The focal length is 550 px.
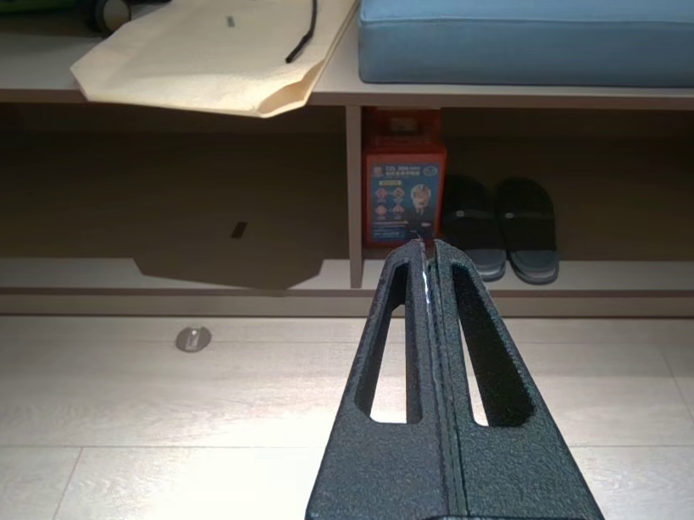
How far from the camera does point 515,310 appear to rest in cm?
94.4

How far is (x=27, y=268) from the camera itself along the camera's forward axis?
976mm

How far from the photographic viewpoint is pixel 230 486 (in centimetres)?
75.8

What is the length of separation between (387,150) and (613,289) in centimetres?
45.1

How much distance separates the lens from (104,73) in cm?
69.2

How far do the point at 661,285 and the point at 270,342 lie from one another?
678 millimetres

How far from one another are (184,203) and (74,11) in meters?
0.36

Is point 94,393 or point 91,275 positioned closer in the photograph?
point 94,393

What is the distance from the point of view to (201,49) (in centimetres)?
75.7

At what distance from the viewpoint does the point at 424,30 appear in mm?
663

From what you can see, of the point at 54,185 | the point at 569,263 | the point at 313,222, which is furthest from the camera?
the point at 54,185

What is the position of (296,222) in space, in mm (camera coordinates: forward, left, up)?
(1052, 94, 71)

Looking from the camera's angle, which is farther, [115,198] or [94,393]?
[115,198]

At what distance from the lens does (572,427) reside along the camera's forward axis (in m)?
0.80

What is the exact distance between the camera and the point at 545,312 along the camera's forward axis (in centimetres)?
95.1

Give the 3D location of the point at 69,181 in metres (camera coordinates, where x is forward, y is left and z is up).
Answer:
(1.153, 0.560, 0.158)

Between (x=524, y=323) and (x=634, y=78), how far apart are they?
0.43 meters

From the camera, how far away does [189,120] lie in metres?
1.26

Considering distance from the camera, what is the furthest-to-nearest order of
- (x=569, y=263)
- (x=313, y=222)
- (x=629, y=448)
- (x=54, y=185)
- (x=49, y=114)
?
(x=49, y=114) > (x=54, y=185) > (x=313, y=222) > (x=569, y=263) > (x=629, y=448)

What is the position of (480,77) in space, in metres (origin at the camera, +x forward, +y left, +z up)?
(0.695, -0.169, 0.231)

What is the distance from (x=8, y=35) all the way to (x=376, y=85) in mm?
542

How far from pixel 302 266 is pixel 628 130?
2.706 ft

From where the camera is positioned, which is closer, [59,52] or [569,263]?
[59,52]
